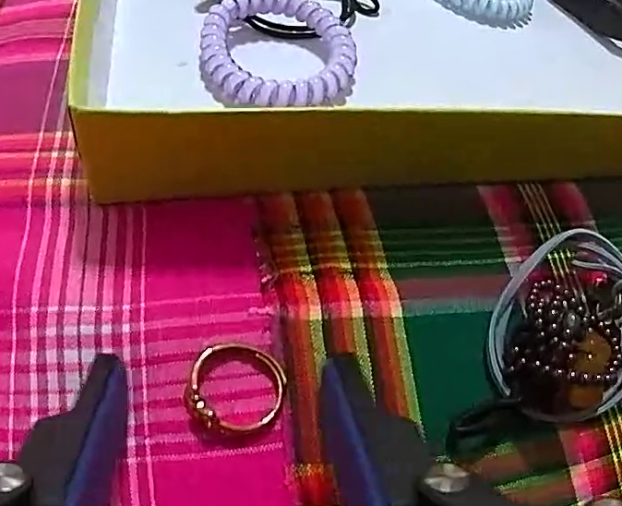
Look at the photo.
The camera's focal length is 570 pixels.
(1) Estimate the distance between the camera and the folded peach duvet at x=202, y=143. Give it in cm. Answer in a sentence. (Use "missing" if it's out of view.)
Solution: missing
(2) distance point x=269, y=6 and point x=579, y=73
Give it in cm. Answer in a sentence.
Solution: The estimated distance from point x=579, y=73 to point x=269, y=6 is 13.0 cm.
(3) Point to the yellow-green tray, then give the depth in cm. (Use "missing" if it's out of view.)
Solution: x=424, y=161, 15.3 cm
